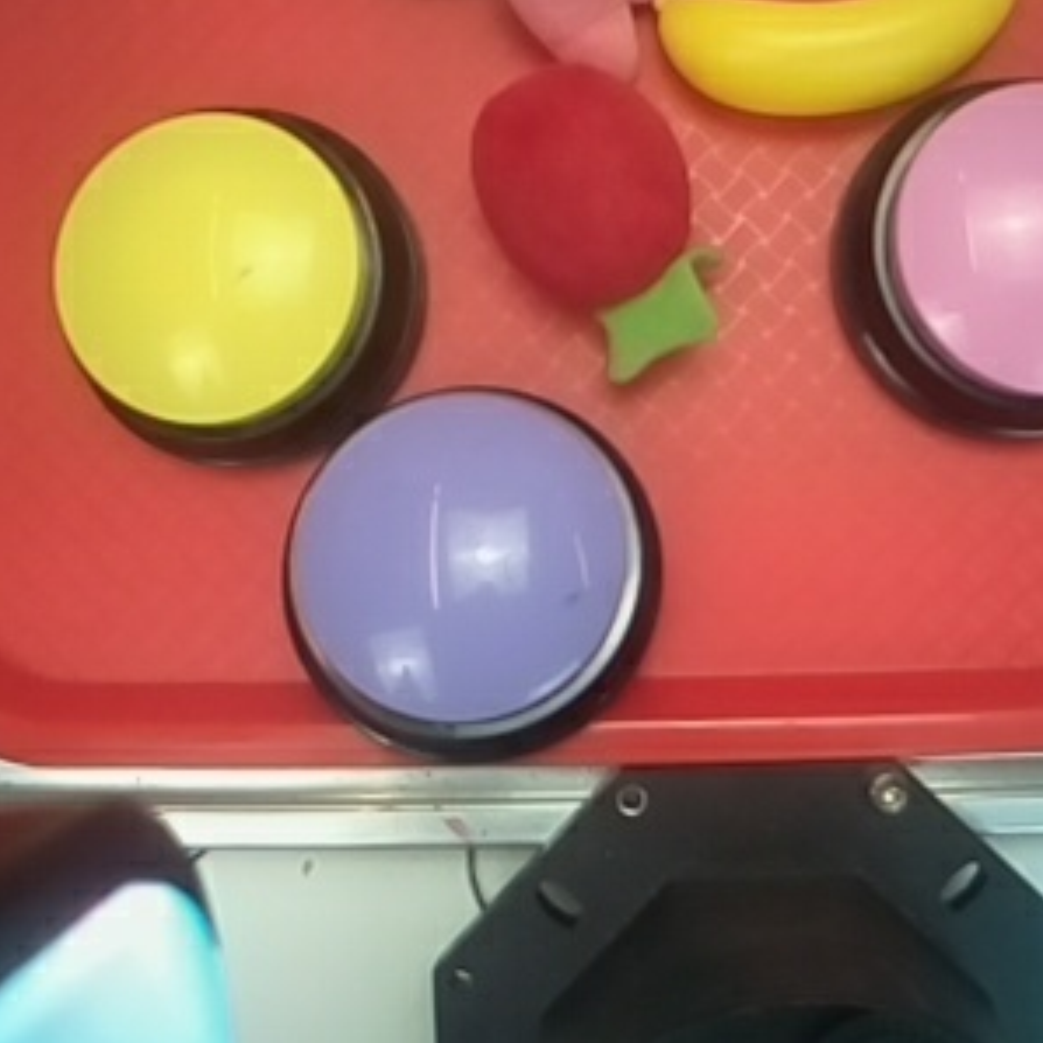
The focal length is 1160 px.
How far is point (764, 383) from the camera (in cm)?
27.3
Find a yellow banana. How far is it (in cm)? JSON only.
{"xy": [876, 47], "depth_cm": 25.7}
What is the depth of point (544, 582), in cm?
22.1
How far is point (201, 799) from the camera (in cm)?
26.3
